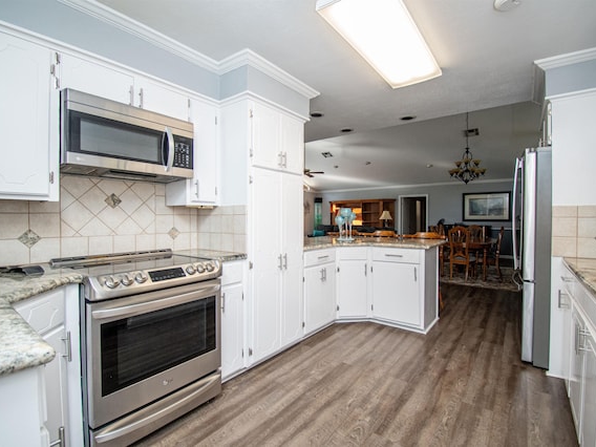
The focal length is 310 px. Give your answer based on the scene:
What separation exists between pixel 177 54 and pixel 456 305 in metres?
4.26

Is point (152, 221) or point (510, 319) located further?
point (510, 319)

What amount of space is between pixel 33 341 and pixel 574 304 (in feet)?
8.19

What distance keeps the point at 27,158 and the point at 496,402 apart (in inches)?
122

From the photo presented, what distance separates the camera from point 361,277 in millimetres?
3517

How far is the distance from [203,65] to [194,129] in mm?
530

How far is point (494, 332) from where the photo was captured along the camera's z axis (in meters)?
3.21

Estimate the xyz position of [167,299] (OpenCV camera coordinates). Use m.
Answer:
(-0.75, 0.43, 1.78)

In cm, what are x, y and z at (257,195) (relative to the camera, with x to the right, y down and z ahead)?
(-32, -22, 249)

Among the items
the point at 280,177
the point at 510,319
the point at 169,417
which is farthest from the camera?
the point at 510,319

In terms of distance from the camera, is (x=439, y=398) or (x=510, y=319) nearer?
(x=439, y=398)

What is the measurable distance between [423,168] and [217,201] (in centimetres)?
735

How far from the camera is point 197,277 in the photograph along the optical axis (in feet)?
6.37

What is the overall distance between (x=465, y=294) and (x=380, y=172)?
16.8ft

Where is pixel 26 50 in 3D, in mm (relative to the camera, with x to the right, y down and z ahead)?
(-1419, -903, 1633)

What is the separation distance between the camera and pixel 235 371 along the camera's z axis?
2.33 m

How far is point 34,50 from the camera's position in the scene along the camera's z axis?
1.66 metres

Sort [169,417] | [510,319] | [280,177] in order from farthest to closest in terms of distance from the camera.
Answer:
1. [510,319]
2. [280,177]
3. [169,417]

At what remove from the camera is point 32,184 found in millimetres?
1656

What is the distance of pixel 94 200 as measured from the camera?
84.2 inches

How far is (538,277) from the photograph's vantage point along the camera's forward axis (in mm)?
2415

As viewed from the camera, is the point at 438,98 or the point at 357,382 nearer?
the point at 357,382

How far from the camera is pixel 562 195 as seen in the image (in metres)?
2.32
